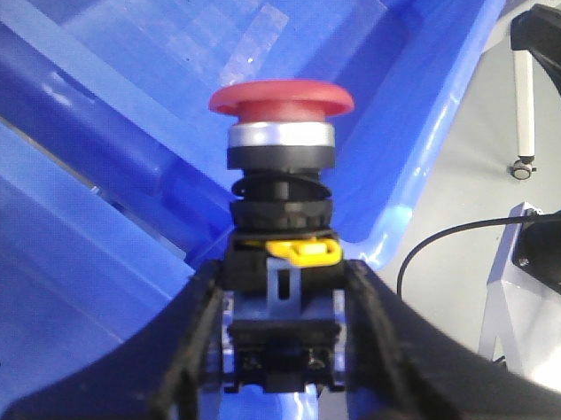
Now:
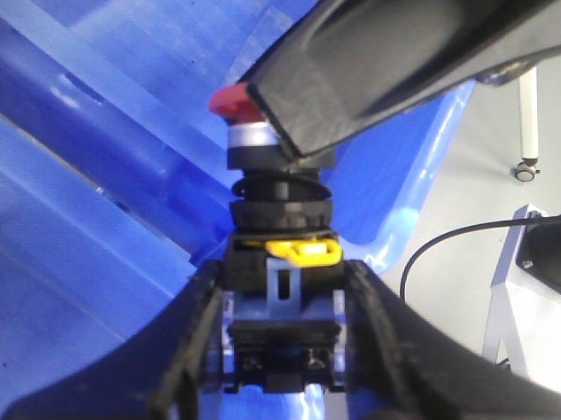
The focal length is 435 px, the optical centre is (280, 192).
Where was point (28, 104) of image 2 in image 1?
[21, 102]
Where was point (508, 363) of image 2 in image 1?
[504, 361]
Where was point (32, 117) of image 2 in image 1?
[25, 116]
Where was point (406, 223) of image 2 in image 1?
[400, 221]
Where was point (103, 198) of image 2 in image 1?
[98, 197]
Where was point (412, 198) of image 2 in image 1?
[406, 195]
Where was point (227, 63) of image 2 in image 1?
[222, 61]
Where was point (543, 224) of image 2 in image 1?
[539, 222]
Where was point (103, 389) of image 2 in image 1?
on the gripper
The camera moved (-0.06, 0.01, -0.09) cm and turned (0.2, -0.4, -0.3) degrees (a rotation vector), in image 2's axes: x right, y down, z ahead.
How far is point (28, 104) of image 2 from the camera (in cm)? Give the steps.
Match in image 1: (21, 102)
Lens distortion: small
With the camera's turn undone = (21, 102) rotated by (-0.2, 0.4, 0.3) degrees = (26, 103)
Shift in x = 26 − 28 = -2 px, too small to triangulate
Estimated depth ≈ 22.6 cm
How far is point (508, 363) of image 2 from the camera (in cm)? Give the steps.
Match in image 1: (504, 361)
Lens distortion: small
With the camera's turn undone = (504, 361) rotated by (-0.2, 0.4, 0.3) degrees = (507, 365)
Shift in y = 365 − 363 = 2 px, too small to triangulate
Estimated depth ≈ 56.5 cm
